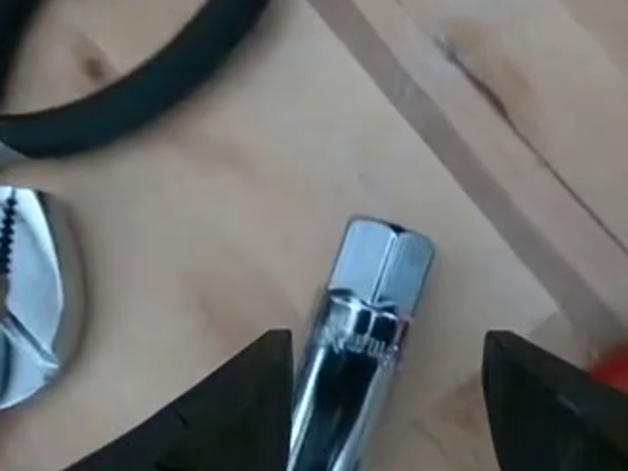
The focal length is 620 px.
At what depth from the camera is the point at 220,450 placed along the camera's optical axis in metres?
0.063

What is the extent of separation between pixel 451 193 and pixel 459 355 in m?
0.036

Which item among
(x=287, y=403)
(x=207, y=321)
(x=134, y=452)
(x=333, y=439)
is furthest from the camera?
(x=207, y=321)

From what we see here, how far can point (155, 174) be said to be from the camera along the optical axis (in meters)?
0.145

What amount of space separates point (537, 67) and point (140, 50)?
0.305ft

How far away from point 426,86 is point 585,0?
4.1 cm

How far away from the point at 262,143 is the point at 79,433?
78mm

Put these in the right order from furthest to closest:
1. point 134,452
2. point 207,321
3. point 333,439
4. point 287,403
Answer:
1. point 207,321
2. point 333,439
3. point 287,403
4. point 134,452

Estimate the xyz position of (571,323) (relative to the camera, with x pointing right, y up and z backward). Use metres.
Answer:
(0.055, -0.019, -0.130)

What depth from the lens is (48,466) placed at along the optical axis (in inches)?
5.50

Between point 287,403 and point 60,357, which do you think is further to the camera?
point 60,357

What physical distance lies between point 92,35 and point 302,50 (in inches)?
2.05

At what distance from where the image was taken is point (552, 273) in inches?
5.18

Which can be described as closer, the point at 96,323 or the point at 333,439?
the point at 333,439

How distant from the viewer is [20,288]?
0.134m

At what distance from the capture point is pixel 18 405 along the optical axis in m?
0.138

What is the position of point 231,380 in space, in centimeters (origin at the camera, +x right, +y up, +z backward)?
(-1.1, -1.9, -8.1)

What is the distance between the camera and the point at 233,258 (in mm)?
141

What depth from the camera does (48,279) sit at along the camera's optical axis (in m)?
0.134

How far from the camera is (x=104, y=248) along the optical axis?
0.145 m

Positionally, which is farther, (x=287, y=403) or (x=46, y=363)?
(x=46, y=363)

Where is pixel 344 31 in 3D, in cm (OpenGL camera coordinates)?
(0.7, 4.8, -14.4)

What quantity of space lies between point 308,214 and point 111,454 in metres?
0.085
